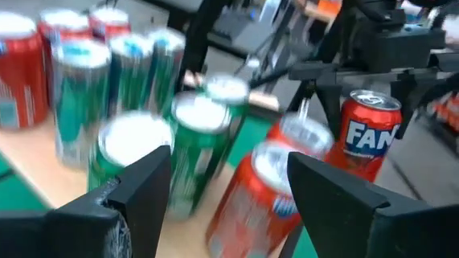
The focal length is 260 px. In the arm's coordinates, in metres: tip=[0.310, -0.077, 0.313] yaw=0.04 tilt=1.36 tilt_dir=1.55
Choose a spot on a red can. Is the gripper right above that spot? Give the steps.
Red can: at (370, 109)
Where the gripper would land: (193, 232)
Offset right in the image ≈ 0.190 m
Offset up in the image ≈ 0.167 m
Image right, in the arm's axes = (cos(yaw), sin(yaw)) = (cos(0.04), sin(0.04)) = (0.999, 0.040)
Image up, in the arm's axes = (-sin(yaw), cos(yaw)) = (-0.040, 0.999)
Move = offset right · image right + offset up · image up = 0.190 · (0.999, 0.040) + 0.167 · (-0.040, 0.999) = (0.183, 0.174) m
Target = tip + move = (0.310, -0.077) + (0.183, 0.174) = (0.493, 0.097) m
Length of the move = √(0.183² + 0.174²) = 0.253 m
Lined up (within 0.02 m)? 0.253 ≥ 0.02, so no
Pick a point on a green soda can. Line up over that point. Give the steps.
Green soda can: at (138, 132)
Where the gripper would land: (193, 232)
Offset right in the image ≈ -0.044 m
Offset up in the image ≈ 0.070 m
Image right, in the arm's axes = (cos(yaw), sin(yaw)) = (cos(0.04), sin(0.04)) = (0.999, 0.040)
Image up, in the arm's axes = (-sin(yaw), cos(yaw)) = (-0.040, 0.999)
Move = offset right · image right + offset up · image up = -0.044 · (0.999, 0.040) + 0.070 · (-0.040, 0.999) = (-0.047, 0.068) m
Target = tip + move = (0.310, -0.077) + (-0.047, 0.068) = (0.263, -0.009) m
Length of the move = √((-0.047)² + 0.068²) = 0.083 m
Lined up to begin with (within 0.02 m)? 0.083 ≥ 0.02, so no
